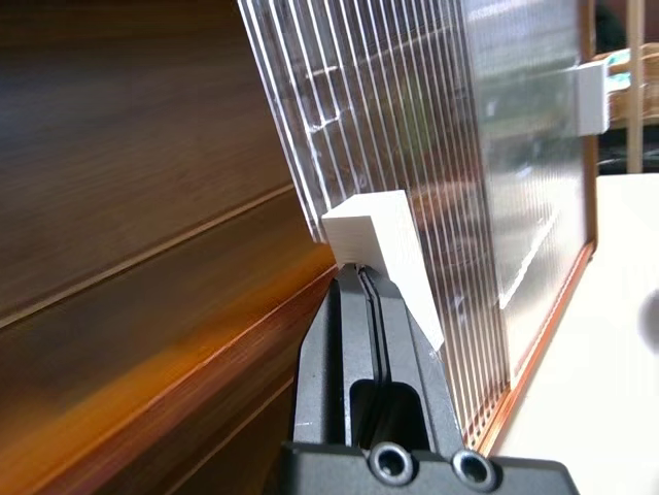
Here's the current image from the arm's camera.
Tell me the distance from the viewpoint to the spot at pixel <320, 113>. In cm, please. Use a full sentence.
From where the picture was taken, the spot at pixel <320, 113> is about 11.4 cm away.

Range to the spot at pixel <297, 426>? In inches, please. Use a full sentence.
The z-distance from the camera to the spot at pixel <297, 426> is 2.5 in.

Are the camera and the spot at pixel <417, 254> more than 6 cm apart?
Yes.

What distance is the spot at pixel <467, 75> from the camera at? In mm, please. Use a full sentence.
The range from the camera to the spot at pixel <467, 75> is 182 mm.

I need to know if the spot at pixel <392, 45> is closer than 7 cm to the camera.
No.

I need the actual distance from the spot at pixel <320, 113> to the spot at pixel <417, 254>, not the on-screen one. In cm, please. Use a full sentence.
The segment joining the spot at pixel <320, 113> and the spot at pixel <417, 254> has a length of 4.8 cm.

